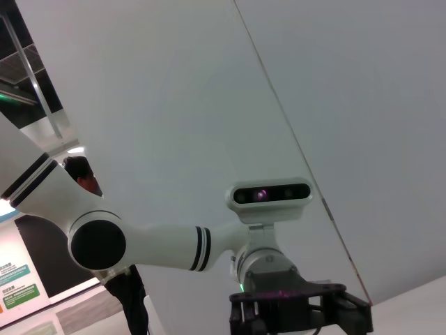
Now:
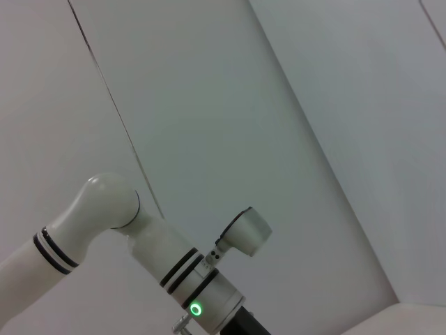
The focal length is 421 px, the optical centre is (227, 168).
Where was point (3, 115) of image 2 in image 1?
[124, 21]
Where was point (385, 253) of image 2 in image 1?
out of view
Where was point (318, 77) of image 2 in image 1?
out of view
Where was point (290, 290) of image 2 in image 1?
[435, 203]
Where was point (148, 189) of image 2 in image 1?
[271, 93]
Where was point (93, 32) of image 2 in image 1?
out of view
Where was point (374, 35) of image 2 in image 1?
out of view
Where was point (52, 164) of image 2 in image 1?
[174, 70]
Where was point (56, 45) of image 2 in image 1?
out of view
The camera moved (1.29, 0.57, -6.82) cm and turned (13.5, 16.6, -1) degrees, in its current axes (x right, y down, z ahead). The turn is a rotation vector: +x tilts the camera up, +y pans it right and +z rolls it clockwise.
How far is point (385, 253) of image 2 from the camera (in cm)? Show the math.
Match in image 1: out of view, so can't triangulate
Depth by eye ≈ 93.8 cm
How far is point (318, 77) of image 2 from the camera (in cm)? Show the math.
Match in image 1: out of view, so can't triangulate
Depth by eye ≈ 93.9 cm
